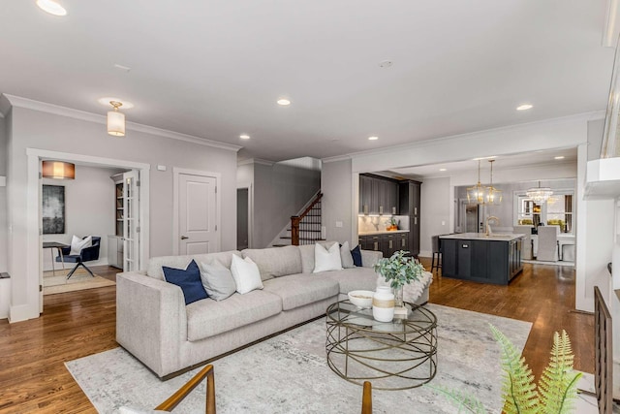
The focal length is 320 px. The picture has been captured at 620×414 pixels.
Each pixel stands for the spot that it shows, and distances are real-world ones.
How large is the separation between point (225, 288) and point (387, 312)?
5.14 ft

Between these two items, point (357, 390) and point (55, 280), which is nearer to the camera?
point (357, 390)

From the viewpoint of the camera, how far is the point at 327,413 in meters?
2.14

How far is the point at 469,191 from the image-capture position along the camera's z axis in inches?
343

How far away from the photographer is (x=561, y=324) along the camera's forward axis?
3.94m

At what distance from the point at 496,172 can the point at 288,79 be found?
7363 mm

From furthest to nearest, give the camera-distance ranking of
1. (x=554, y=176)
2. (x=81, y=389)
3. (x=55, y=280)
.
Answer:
(x=554, y=176)
(x=55, y=280)
(x=81, y=389)

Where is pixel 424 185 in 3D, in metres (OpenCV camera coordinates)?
(3.68, -0.68, 10.41)

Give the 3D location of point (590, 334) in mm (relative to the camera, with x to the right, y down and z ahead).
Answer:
(3135, 1419, 3629)

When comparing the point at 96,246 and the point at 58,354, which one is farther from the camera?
the point at 96,246

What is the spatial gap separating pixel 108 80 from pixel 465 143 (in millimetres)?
5050

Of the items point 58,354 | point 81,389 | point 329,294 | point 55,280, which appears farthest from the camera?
point 55,280

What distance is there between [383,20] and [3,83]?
3.94 m

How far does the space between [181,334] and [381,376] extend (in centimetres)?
164

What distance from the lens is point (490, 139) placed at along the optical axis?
5.07m

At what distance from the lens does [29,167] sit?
3982 mm

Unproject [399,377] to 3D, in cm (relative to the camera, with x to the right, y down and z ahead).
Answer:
(72, 137, 261)

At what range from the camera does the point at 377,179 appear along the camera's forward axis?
8625mm

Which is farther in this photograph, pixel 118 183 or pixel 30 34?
pixel 118 183

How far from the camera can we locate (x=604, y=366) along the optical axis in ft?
3.87

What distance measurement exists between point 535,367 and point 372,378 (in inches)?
57.3

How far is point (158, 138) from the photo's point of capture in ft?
17.1

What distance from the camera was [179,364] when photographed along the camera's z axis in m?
2.62
